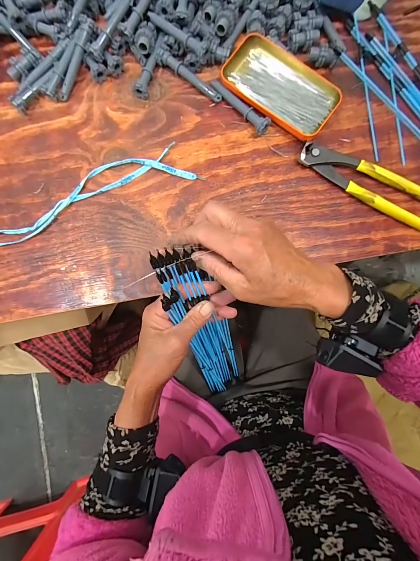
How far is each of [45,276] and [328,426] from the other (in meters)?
0.430

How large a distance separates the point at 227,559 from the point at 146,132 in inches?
16.17

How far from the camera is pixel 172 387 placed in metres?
0.507

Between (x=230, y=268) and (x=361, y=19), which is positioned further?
(x=361, y=19)

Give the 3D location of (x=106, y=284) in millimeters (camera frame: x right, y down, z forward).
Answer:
(-130, 5, 351)

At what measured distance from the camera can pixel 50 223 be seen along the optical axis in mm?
353

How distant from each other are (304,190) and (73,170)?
0.300 m

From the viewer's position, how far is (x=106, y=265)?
350 millimetres

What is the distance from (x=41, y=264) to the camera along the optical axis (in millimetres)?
352

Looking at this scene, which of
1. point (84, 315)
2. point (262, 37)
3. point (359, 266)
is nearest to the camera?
point (262, 37)

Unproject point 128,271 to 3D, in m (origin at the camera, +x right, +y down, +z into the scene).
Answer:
(-0.104, -0.011, 0.355)

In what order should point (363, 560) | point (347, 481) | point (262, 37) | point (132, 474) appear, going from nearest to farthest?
point (363, 560)
point (347, 481)
point (132, 474)
point (262, 37)

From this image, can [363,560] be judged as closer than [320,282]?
Yes

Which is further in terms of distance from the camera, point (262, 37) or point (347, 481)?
point (262, 37)

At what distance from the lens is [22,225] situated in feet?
1.162

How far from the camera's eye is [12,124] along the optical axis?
370 millimetres

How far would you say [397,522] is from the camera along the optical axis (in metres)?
0.191

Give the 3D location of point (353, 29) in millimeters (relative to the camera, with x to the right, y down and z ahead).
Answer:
(192, -333, 372)

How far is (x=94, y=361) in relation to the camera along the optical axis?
733 millimetres

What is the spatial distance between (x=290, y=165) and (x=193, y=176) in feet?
0.411

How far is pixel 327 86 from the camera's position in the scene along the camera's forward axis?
0.356m

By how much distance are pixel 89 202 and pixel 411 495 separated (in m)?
0.422

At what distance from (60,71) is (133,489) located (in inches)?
20.44
